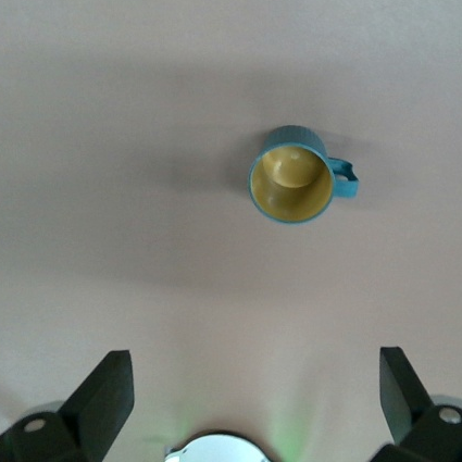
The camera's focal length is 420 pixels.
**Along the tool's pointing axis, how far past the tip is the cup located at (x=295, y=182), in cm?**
33.5 centimetres

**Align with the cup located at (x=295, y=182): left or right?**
right

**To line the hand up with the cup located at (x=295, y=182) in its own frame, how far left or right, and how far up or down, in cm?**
right: 2.7 centimetres, up: 4.5 centimetres

